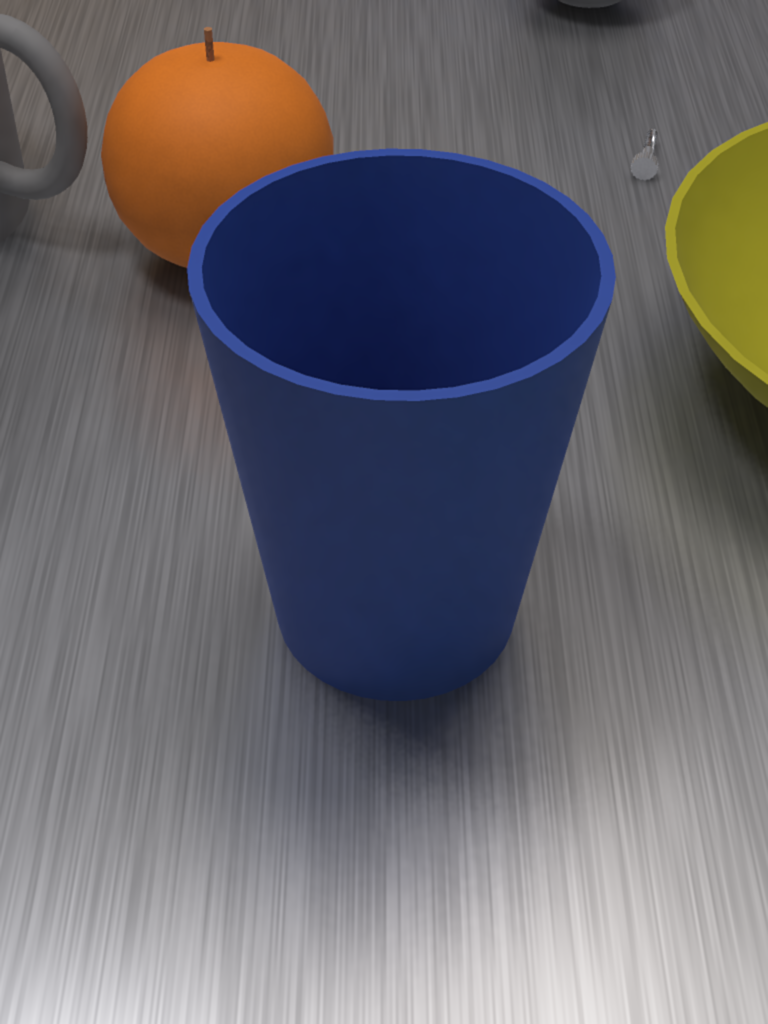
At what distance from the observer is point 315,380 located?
27.5cm

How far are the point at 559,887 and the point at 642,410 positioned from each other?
167mm

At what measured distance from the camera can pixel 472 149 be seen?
0.54 meters

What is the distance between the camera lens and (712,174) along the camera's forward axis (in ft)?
1.49

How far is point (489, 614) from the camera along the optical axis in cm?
34.1

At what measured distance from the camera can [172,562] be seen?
391mm

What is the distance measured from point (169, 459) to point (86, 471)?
2.4 cm

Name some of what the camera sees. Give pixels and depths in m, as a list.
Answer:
- bolt (646, 159): 0.520 m

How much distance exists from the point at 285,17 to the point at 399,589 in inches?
14.84

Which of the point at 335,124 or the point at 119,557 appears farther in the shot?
the point at 335,124

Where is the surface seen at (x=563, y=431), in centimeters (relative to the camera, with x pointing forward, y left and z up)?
(30.6, -3.8, 1.7)

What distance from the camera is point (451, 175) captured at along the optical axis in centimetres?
33.3

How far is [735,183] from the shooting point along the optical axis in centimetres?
46.4

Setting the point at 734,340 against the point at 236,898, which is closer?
the point at 236,898

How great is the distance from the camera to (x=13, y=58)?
58.9cm

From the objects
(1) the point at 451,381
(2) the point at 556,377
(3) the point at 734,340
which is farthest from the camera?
(3) the point at 734,340

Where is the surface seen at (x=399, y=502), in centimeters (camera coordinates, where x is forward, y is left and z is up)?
(29.5, -0.3, 0.2)

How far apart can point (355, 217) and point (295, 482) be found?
0.249 ft
